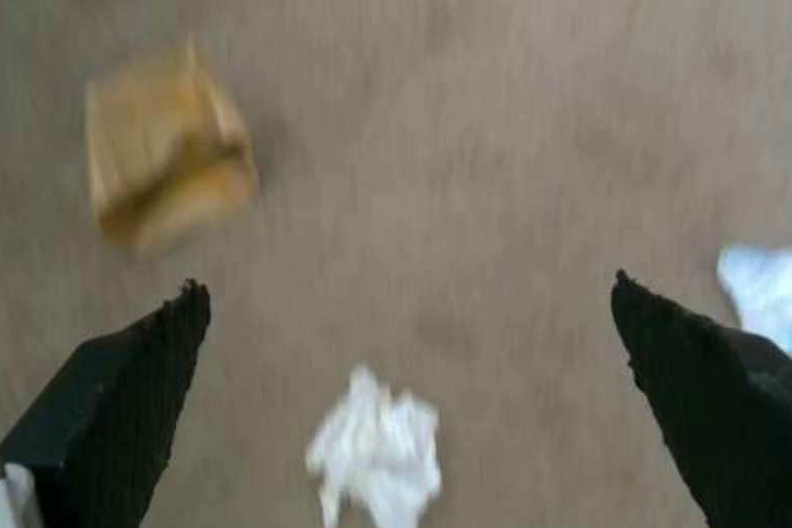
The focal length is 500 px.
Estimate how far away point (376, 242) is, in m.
0.528
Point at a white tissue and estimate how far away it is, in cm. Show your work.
Location: (378, 460)
Edges: (315, 432), (433, 500)
Apparent size = sqrt((433 - 315)**2 + (500 - 432)**2) = 136 px
True size ~ 11.5 cm
Distance from the camera = focal length * true size / apparent size = 500 * 11.5 / 136 = 42.3 cm
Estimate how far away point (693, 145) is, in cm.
55.1
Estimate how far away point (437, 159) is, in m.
0.561
